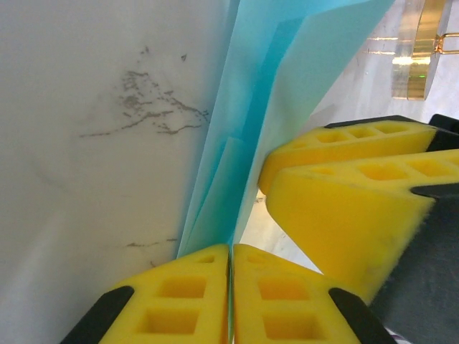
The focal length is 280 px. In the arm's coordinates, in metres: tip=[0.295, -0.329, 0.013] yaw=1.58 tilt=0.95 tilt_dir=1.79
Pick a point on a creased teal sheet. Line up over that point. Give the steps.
Creased teal sheet: pixel (271, 89)
Where the gripper would land: (231, 258)
Error right in the image: about 0.016 m
Error up in the image: about 0.054 m
Image right, in the arm's axes = (cos(yaw), sin(yaw)) = (cos(1.58), sin(1.58)) = (-0.009, 1.000)
Image up, in the arm's axes = (-sin(yaw), cos(yaw)) = (-1.000, -0.009)
Move = error right * image right + error up * image up = 0.016 * (-0.009, 1.000) + 0.054 * (-1.000, -0.009) = (-0.054, 0.016) m
Target = tip + move = (0.295, -0.329) + (-0.054, 0.016) = (0.241, -0.313) m
Length of the move = sqrt((-0.054)^2 + 0.016^2) = 0.056 m
Lined up to begin with (within 0.02 m)? 0.056 >= 0.02, so no
